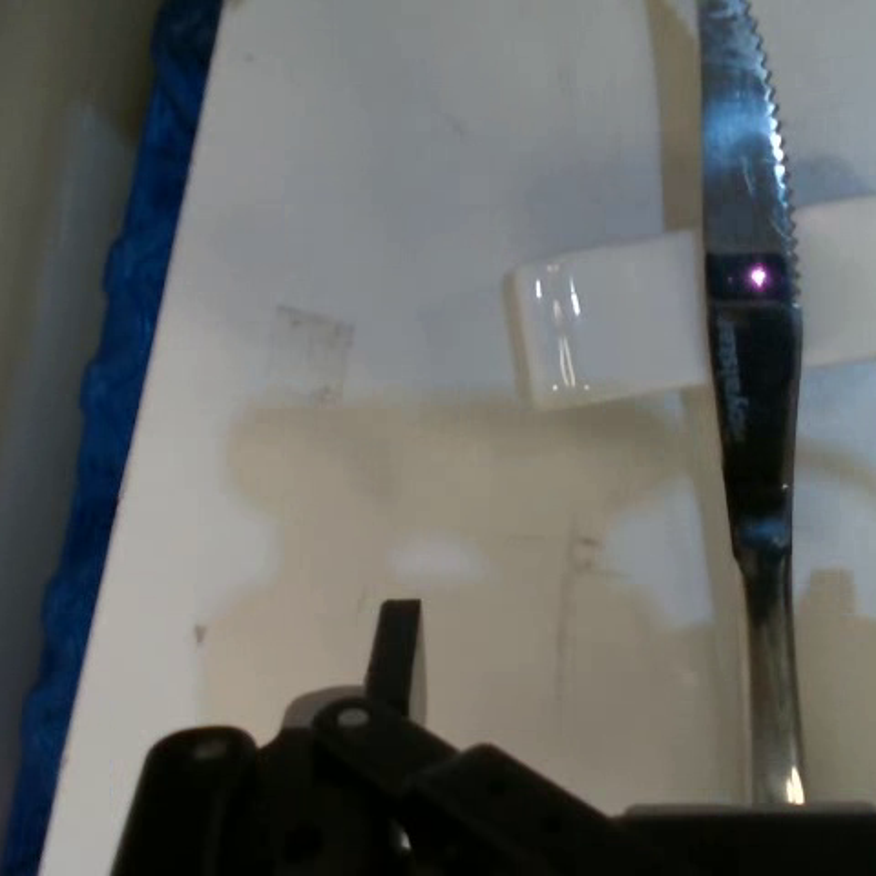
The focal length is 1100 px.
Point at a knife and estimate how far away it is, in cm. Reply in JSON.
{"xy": [749, 247], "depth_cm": 21.4}
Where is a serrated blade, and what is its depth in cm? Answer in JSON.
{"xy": [745, 172], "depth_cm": 21.7}
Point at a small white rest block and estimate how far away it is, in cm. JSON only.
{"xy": [608, 320], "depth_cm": 22.2}
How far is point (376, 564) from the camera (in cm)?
24.8
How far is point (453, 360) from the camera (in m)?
0.244
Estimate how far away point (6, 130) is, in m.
0.500
